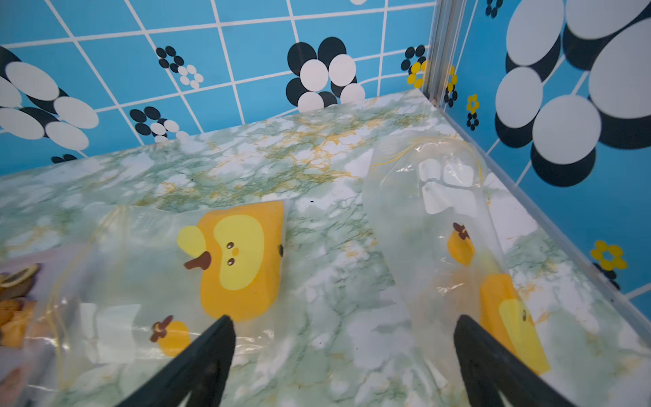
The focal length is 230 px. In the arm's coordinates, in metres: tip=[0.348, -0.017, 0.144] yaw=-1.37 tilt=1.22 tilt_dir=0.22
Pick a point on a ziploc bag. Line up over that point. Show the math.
Ziploc bag: at (193, 250)
Spot straight below the gripper: (348, 380)
Gap right in the picture ≈ -0.160 m
Gap up in the picture ≈ 0.099 m
Picture right, in the arm's axes = (cos(yaw), sin(yaw)) = (cos(-1.37), sin(-1.37)) = (0.199, -0.980)
Picture up, in the arm's axes = (-sin(yaw), cos(yaw)) = (0.980, 0.199)
Move = gap right · picture right + gap up · picture up = -0.160 · (0.199, -0.980) + 0.099 · (0.980, 0.199) = (0.065, 0.177) m
Goal = tip + move = (0.348, -0.017) + (0.065, 0.177) = (0.413, 0.160) m
Distance to move = √(0.065² + 0.177²) = 0.189 m
Already lined up (within 0.02 m)? 0.189 ≥ 0.02, so no
